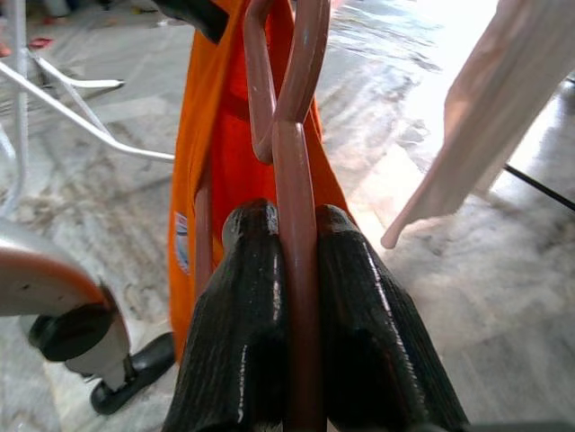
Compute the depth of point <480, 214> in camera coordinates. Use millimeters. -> 1009 mm
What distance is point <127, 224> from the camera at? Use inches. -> 37.6 in
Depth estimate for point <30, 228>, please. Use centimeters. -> 94.0 cm
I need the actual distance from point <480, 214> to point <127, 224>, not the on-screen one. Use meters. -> 0.962 m
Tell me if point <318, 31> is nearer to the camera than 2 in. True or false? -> False
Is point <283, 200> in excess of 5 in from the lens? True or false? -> False
